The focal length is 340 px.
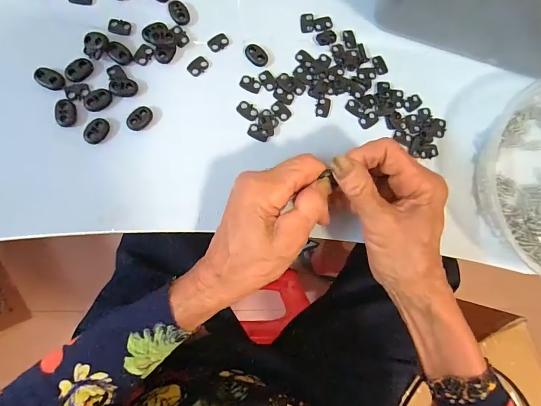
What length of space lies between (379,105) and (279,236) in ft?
0.55

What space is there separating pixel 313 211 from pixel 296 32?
0.18 meters

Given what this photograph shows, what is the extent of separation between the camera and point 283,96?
0.30 metres

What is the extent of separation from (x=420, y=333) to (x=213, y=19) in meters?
0.31

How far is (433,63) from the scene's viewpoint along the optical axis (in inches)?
12.44

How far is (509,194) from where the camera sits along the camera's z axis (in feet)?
1.02

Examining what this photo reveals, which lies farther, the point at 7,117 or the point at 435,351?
the point at 7,117

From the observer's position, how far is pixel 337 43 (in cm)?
30.8

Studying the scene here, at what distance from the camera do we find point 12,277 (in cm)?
83.2

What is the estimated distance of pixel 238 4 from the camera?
11.79 inches

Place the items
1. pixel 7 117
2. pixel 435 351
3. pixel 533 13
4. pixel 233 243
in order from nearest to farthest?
1. pixel 233 243
2. pixel 435 351
3. pixel 533 13
4. pixel 7 117

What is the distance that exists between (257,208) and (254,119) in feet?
0.34

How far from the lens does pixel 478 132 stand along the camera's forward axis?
0.31 meters

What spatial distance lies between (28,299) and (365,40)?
0.98 meters

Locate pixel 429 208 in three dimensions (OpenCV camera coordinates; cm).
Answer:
(11.0, 0.3, 23.2)

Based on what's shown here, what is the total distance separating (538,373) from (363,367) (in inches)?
14.12

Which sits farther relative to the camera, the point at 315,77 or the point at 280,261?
the point at 315,77

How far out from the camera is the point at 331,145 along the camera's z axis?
301mm

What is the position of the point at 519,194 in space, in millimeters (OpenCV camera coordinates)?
(232, -9, 312)

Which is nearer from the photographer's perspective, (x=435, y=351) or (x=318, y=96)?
(x=435, y=351)

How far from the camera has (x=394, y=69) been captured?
1.024ft

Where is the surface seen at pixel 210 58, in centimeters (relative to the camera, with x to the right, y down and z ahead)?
(-5.2, -12.7, 29.2)

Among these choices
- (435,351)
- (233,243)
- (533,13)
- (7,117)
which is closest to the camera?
(233,243)
